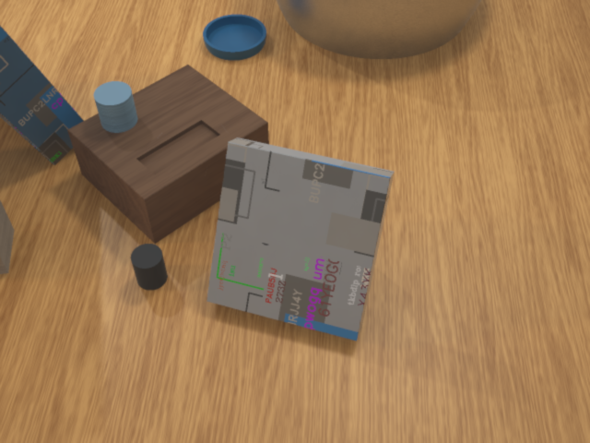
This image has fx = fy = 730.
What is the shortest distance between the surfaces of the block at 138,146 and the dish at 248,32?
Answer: 2.8 inches.
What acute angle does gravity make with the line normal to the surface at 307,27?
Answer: 73°.
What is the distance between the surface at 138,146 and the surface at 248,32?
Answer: 8.7 inches.
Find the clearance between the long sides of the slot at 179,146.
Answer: 0.9 inches.
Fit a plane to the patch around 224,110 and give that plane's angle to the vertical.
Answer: 90°.
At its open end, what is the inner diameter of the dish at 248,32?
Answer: 2.1 inches.
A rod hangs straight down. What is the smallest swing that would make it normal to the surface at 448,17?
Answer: 79°.
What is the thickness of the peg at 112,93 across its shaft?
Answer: 1.1 inches.
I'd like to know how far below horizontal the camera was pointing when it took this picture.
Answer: 50°.
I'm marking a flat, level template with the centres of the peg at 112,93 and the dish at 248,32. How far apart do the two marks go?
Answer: 7.1 inches.
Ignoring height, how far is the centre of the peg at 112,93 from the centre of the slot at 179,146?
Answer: 2.2 inches.
